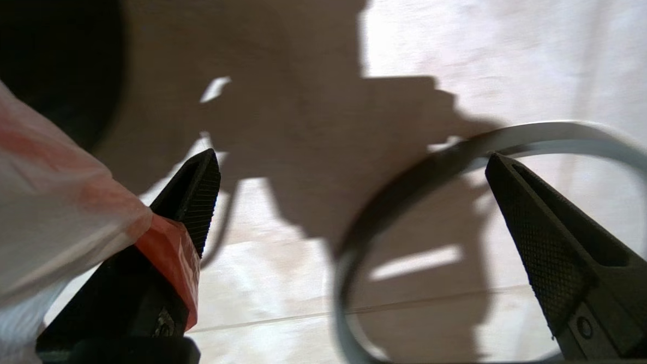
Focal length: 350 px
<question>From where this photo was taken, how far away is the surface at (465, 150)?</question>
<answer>About 8.3 in</answer>
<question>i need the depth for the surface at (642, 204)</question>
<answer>About 9.3 in</answer>
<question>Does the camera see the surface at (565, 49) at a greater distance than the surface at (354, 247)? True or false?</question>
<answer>False</answer>
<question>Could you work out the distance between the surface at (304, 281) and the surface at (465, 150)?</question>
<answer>About 5.6 in</answer>
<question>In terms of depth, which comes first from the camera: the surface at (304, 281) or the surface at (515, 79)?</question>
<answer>The surface at (515, 79)</answer>
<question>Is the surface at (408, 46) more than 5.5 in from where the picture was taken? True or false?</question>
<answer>True</answer>
